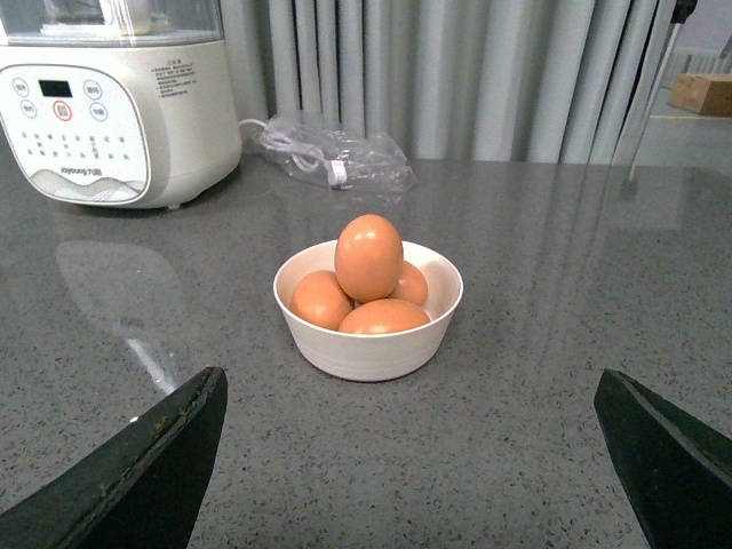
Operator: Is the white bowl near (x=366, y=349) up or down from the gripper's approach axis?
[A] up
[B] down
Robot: [B] down
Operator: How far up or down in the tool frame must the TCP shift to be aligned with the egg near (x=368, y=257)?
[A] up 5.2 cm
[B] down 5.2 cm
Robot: [B] down 5.2 cm
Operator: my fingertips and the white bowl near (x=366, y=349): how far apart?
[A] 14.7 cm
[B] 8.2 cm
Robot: [A] 14.7 cm
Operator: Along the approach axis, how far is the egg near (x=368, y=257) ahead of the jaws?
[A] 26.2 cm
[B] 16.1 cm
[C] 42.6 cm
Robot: [B] 16.1 cm
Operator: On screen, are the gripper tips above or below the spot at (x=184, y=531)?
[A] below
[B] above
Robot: [B] above
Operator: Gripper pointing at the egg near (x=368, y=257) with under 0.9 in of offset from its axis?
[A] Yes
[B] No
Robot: [B] No
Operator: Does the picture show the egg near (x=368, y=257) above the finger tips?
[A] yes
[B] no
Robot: [A] yes
